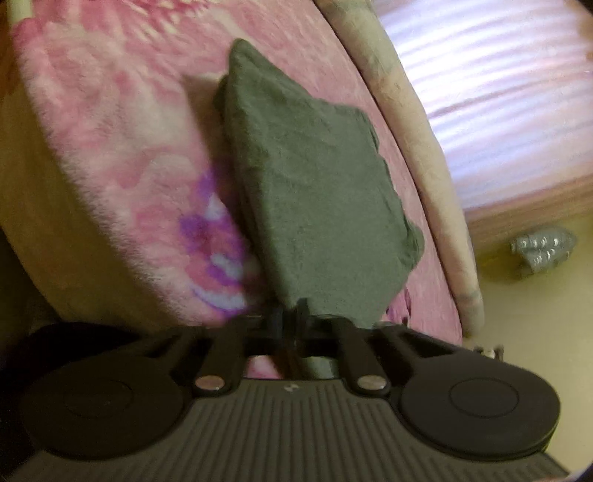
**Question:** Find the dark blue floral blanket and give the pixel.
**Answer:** not in the image

**Question:** Need depth of the surface at <422, 318> from the camera. A rough figure will do. Write numbers in words.
**Answer:** nineteen inches

**Question:** Give the pixel coordinates of a pink floral blanket.
**Answer:** <122, 167>

